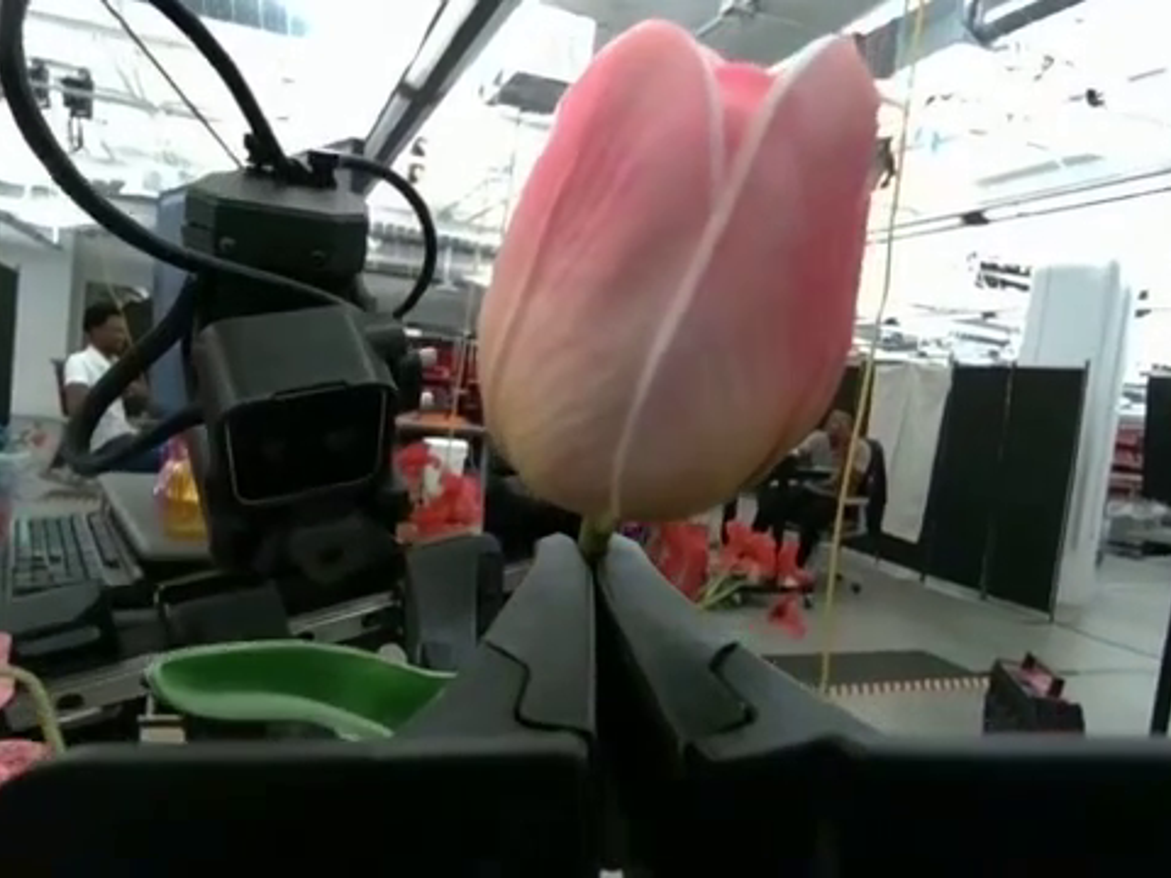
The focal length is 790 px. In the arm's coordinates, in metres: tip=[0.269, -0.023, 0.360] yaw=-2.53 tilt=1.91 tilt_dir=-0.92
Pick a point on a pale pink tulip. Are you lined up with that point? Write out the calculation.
Pale pink tulip: pixel (664, 320)
Going straight down, the gripper lands at: (588, 578)
Offset right in the image ≈ 0.005 m
Offset up in the image ≈ -0.011 m (measured parallel to the ground, though from here the point appears above the landing spot)
Image right, in the arm's axes = (cos(yaw), sin(yaw)) = (cos(-2.53), sin(-2.53)) = (-0.819, -0.574)
Image up, in the arm's axes = (-sin(yaw), cos(yaw)) = (0.574, -0.819)
Move = offset right × image right + offset up × image up = 0.005 × (-0.819, -0.574) + (-0.011) × (0.574, -0.819) = (-0.010, 0.006) m
Target = tip + move = (0.269, -0.023) + (-0.010, 0.006) = (0.259, -0.017) m
Length of the move = √((-0.010)² + 0.006²) = 0.012 m
Lined up (within 0.02 m)? 0.012 < 0.02, so yes
